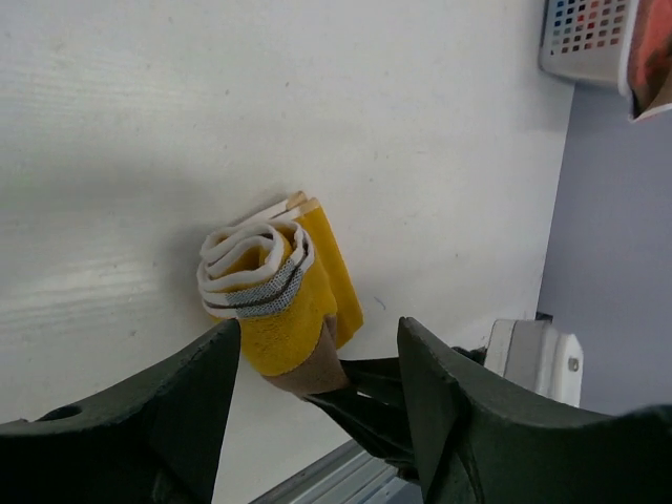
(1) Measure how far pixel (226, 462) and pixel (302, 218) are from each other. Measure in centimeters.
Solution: 18.1 centimeters
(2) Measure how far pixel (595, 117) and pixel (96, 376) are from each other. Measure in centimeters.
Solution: 76.0 centimeters
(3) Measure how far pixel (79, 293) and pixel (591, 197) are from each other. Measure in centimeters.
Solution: 74.1 centimeters
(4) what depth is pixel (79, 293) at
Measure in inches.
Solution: 7.9 inches
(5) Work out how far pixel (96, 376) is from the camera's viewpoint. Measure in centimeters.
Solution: 21.4 centimeters
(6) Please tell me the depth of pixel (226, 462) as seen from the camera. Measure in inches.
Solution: 11.4 inches
